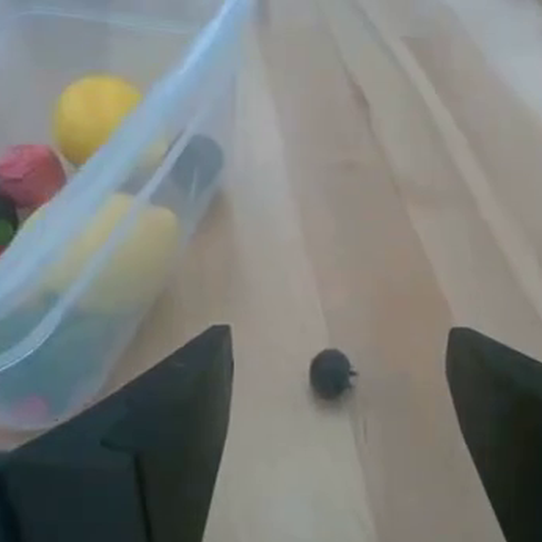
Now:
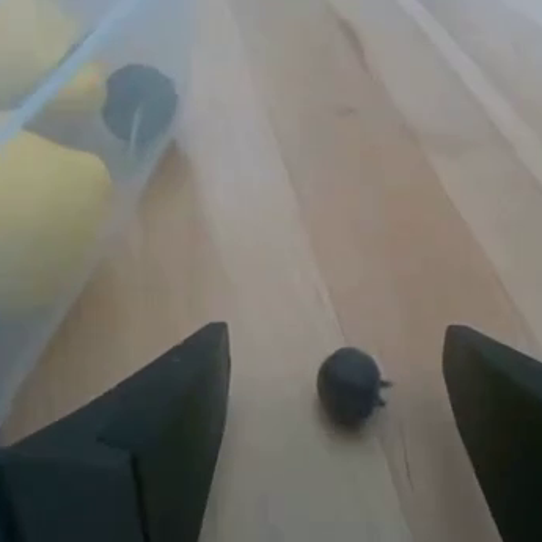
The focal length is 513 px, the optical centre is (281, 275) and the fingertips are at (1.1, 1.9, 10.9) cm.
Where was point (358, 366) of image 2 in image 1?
[336, 361]
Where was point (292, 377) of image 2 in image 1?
[292, 370]
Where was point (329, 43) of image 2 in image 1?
[343, 108]
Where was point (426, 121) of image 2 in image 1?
[411, 178]
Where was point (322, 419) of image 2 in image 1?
[310, 397]
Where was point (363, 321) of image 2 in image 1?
[346, 330]
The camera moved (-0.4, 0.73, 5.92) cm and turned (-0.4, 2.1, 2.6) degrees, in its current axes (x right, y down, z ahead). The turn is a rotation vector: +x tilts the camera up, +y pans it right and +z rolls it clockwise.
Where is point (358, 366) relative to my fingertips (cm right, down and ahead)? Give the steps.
Same point in image 1: (336, 361)
Lens distortion: small
Corrected for the turn = (336, 361) rotated by (0.4, -2.1, -2.6) degrees = (321, 355)
Parallax in x = 321 - 358 = -37 px
Pixels from centre = 321 - 281 = 40 px
Depth = (focal length × move right - pixels from centre × move ahead) / parallax = (513 × (-0.4) - 40 × 5.92) / (-37) = (-205.2 - 236.8) / (-37) = -442 / (-37) = 11.9 cm
Right of the camera = (x - centre x) × depth / focal length = (358 - 281) × 11.9 / 513 = 1.8 cm
Down from the camera = (y - centre y) × depth / focal length = (366 - 275) × 11.9 / 513 = 2.1 cm
Offset = (right, down, depth) - fingertips = (1.8, 2.1, 11.9) - (1.1, 1.9, 10.9) = (0.7, 0.2, 1.0) cm
Between the fingers? maybe
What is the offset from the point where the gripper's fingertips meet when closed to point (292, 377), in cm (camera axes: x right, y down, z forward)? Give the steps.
Same point in image 1: (292, 370)
Lens distortion: small
Corrected for the turn = (292, 370) rotated by (0.4, -2.1, -2.6) degrees = (277, 366)
Parallax in x = 277 - 292 = -15 px
Pixels from centre = 277 - 281 = -4 px
Depth = (focal length × move right - pixels from centre × move ahead) / parallax = (513 × (-0.4) - (-4) × 5.92) / (-15) = (-205.2 - (-23.68)) / (-15) = -181.52 / (-15) = 12.1 cm
Right of the camera = (x - centre x) × depth / focal length = (292 - 281) × 12.1 / 513 = 0.3 cm
Down from the camera = (y - centre y) × depth / focal length = (377 - 275) × 12.1 / 513 = 2.4 cm
Offset = (right, down, depth) - fingertips = (0.3, 2.4, 12.1) - (1.1, 1.9, 10.9) = (-0.8, 0.5, 1.2) cm
Between the fingers? maybe
